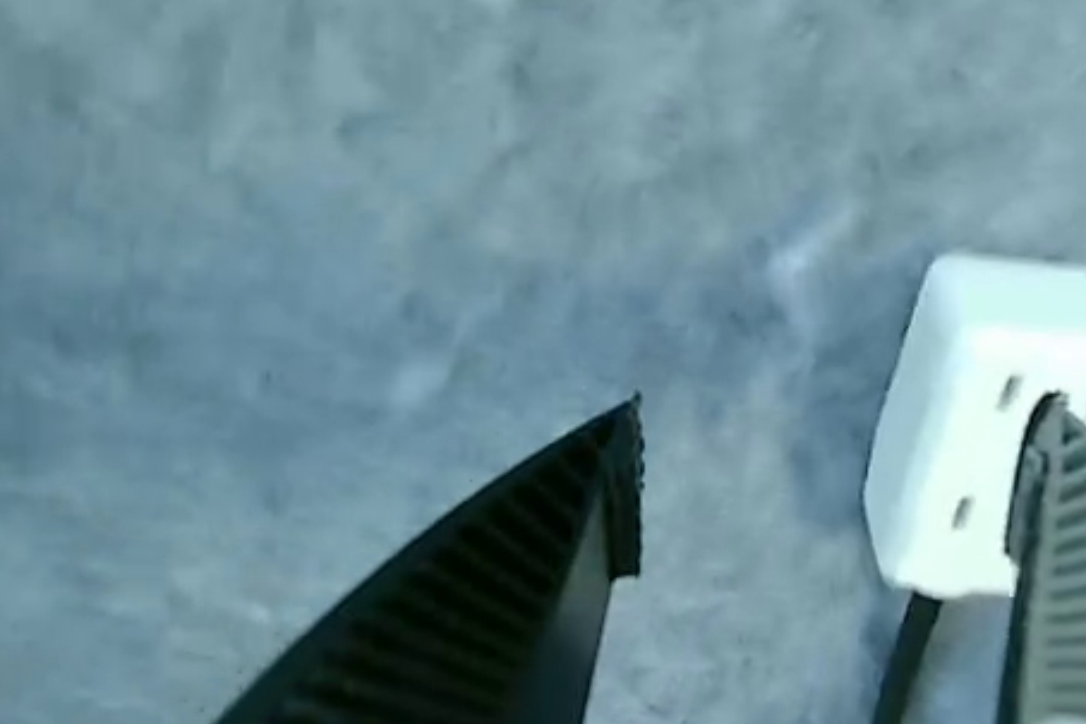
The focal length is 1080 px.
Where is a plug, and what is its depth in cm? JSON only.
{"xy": [1003, 336], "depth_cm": 14.0}
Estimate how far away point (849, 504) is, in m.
0.179
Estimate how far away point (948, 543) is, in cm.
15.7
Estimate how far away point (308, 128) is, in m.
0.133
